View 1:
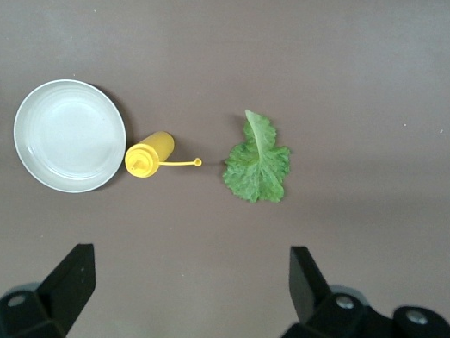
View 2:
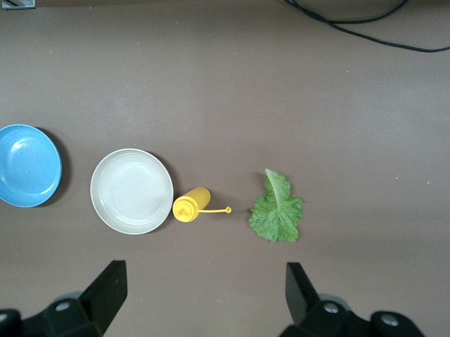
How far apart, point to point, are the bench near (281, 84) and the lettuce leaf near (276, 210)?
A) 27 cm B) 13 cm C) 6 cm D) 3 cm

A) 27 cm

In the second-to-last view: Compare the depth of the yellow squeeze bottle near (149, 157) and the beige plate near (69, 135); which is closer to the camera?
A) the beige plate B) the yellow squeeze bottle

B) the yellow squeeze bottle

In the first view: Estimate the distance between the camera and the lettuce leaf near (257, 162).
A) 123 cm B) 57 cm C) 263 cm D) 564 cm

B) 57 cm

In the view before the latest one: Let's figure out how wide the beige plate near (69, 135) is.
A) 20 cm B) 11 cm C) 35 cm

A) 20 cm

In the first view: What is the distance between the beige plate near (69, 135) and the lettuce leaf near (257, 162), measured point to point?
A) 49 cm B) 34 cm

B) 34 cm

